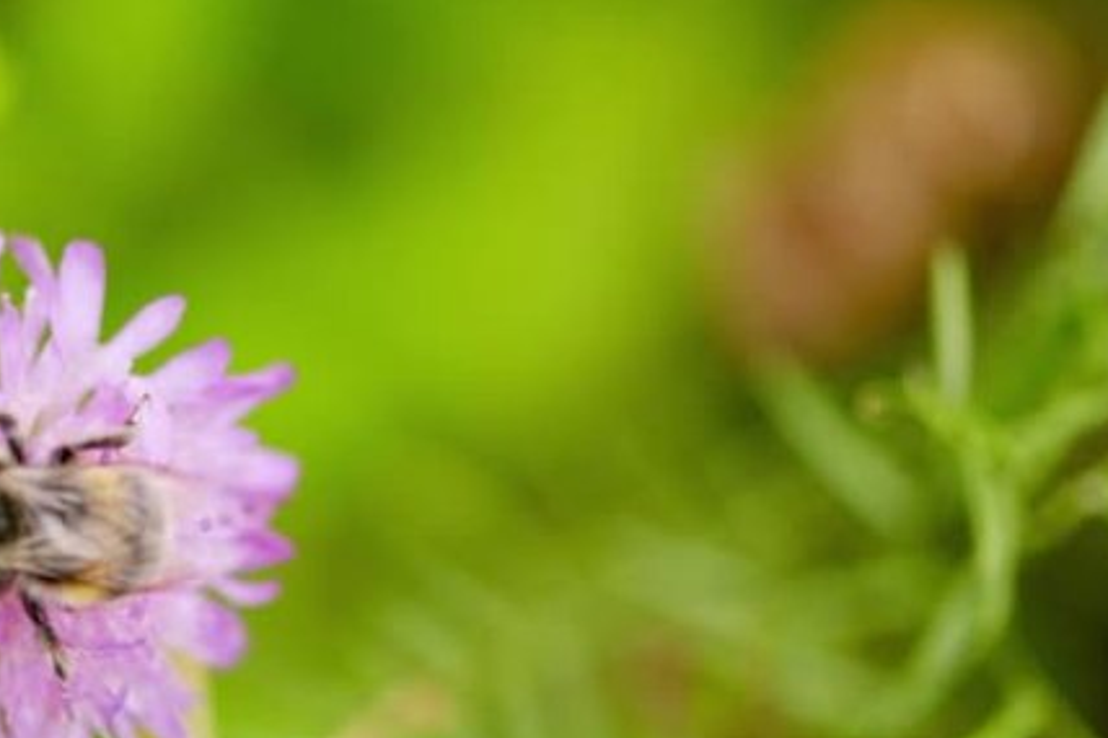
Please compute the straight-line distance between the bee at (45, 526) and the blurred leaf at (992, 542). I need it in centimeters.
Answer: 7
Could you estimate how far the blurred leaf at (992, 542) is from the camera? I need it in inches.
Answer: 9
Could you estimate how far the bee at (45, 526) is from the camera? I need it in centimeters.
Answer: 20
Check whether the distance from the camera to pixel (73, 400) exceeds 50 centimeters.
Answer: No
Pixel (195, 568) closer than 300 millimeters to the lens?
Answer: Yes
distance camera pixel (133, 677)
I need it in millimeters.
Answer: 204
